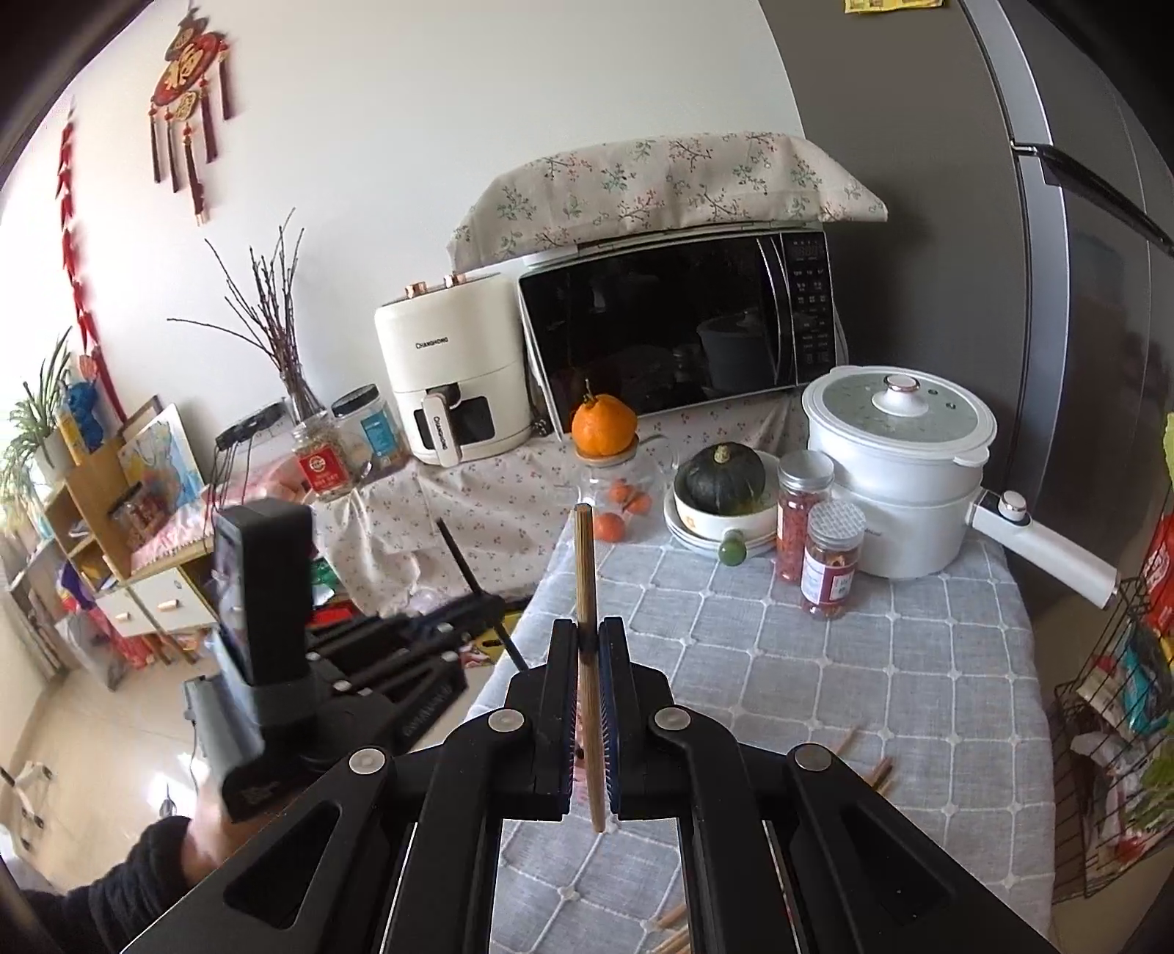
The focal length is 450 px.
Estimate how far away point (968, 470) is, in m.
0.326
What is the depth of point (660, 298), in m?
0.551
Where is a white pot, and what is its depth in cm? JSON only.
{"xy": [907, 439], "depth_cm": 35.1}
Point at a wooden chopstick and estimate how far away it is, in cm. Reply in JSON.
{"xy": [593, 637], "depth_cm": 11.9}
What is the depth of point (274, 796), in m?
0.107
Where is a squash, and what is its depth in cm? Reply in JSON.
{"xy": [723, 478], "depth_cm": 51.1}
